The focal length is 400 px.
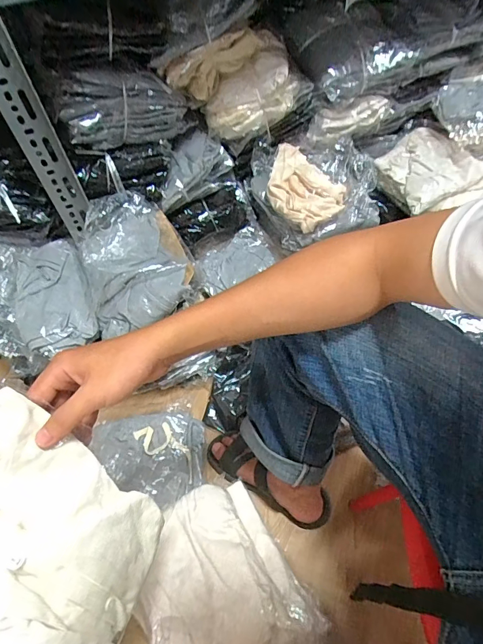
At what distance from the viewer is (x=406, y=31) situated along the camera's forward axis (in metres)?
0.86

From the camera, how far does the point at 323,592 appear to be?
2.289 ft

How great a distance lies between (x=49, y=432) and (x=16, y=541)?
8.6 cm

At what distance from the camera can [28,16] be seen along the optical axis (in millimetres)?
626

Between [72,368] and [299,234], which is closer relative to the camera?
[72,368]

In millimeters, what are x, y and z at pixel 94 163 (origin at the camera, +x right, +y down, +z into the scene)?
(-288, -312, 793)

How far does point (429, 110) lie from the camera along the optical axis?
992mm

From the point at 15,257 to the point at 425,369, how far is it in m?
0.79

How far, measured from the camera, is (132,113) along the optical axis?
75.3cm

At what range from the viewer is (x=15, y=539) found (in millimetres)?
327

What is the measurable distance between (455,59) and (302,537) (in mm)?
1082

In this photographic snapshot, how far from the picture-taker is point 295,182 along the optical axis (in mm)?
845

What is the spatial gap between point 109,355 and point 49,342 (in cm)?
40.4

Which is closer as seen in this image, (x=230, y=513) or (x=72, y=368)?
(x=72, y=368)

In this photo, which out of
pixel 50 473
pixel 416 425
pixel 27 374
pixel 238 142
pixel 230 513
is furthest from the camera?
pixel 238 142

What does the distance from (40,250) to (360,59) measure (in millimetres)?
769

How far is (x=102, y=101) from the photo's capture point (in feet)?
2.37

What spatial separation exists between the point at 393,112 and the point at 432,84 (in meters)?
0.12

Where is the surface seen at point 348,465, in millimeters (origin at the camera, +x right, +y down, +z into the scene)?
(214, 286, 806)

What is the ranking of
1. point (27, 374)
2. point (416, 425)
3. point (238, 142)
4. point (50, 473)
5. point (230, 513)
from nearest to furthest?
point (50, 473)
point (416, 425)
point (230, 513)
point (27, 374)
point (238, 142)

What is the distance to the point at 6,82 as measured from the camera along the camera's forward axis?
1.903 feet

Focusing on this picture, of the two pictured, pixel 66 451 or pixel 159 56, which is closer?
pixel 66 451

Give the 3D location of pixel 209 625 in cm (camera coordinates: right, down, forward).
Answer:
(-4.4, 42.2, 55.9)
